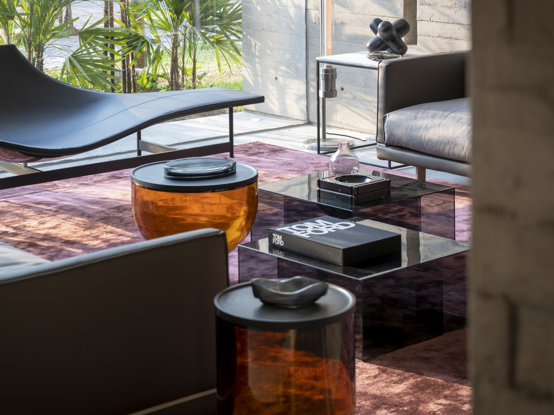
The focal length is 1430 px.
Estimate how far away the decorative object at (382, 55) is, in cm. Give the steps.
Opposite edges: (369, 58), (400, 54)
Physical size ≈ 17.2 cm
Apparent size = √((400 − 369)² + (58 − 54)²) = 31 px
Depth = focal length × physical size ÷ apparent size = 1430 × 17.2 ÷ 31 = 793.4 cm
